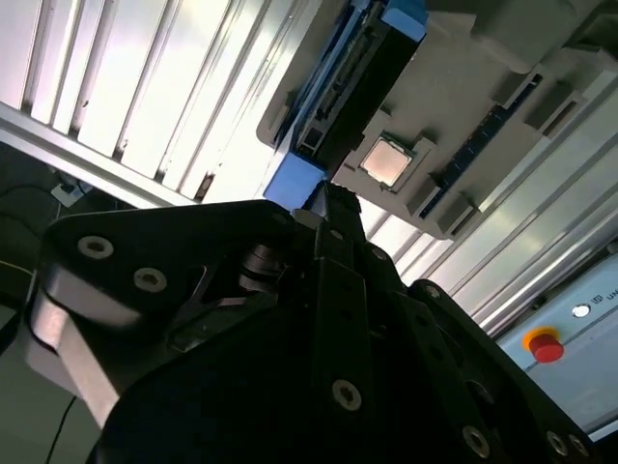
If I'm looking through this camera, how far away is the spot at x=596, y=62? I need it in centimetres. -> Around 26.4 centimetres.
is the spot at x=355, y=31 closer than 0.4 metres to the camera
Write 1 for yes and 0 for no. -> 1
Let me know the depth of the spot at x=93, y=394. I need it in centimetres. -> Roughly 6.7 centimetres from the viewpoint.
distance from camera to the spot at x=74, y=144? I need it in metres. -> That's 0.337 metres.
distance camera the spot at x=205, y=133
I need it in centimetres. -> Roughly 33.3 centimetres from the viewpoint.
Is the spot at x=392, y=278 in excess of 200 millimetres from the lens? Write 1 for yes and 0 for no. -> 0
